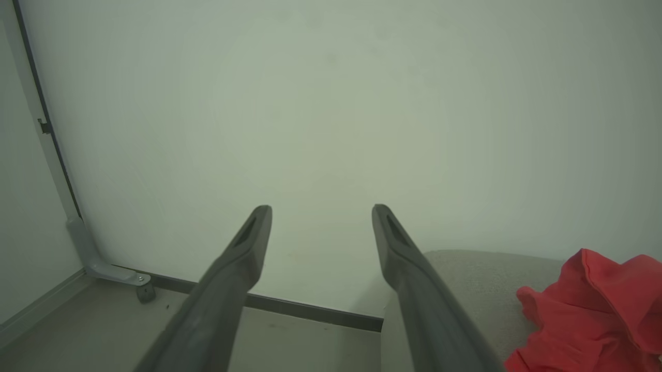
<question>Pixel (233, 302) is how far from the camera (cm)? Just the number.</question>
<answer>7.6</answer>
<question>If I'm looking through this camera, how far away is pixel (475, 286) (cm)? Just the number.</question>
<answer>36.9</answer>
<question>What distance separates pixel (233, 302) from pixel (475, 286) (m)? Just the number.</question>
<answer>0.391</answer>
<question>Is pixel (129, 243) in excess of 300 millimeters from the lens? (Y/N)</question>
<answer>Y</answer>
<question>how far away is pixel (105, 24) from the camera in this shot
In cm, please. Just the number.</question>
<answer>47.8</answer>
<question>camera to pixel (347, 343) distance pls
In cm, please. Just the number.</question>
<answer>64.6</answer>
